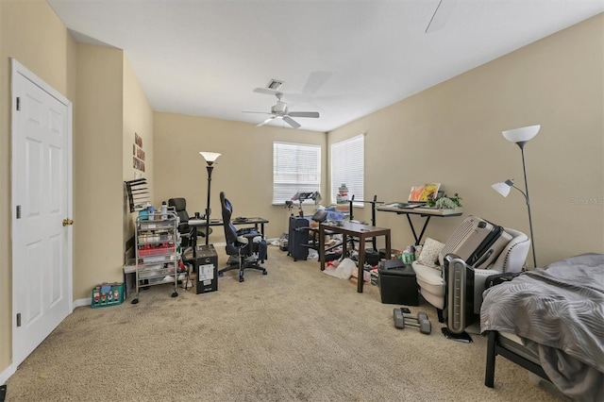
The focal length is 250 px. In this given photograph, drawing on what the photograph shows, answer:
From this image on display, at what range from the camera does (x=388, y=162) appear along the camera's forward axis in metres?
4.57

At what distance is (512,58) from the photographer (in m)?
2.80

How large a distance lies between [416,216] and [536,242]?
1.52 m

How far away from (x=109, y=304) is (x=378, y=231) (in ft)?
10.4

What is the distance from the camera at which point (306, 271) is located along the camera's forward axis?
377 centimetres

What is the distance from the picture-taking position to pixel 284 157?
598 cm

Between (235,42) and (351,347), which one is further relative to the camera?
(235,42)

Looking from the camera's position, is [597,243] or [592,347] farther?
[597,243]

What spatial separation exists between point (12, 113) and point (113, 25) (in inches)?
51.7

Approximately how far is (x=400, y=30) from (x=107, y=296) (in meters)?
4.06

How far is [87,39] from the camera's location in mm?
2568

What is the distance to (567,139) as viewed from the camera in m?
2.41

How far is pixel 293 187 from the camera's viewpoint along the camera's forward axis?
6.12m

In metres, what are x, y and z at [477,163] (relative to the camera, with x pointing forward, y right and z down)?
(3.19, 2.27, -0.48)

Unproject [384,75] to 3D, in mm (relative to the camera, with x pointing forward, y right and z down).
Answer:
(3369, 1134, -1717)

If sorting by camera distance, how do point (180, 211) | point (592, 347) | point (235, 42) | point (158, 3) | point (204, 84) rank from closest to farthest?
point (592, 347) → point (158, 3) → point (235, 42) → point (204, 84) → point (180, 211)

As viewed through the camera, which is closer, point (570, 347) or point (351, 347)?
point (570, 347)

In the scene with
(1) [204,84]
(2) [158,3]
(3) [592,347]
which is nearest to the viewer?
(3) [592,347]

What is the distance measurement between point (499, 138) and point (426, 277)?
78.2 inches

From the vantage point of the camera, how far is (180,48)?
8.95 ft

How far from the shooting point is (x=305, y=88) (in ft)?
12.3

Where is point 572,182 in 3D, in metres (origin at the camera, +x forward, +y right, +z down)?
(2.39, 2.63, -0.18)

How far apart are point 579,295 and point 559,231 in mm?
1464
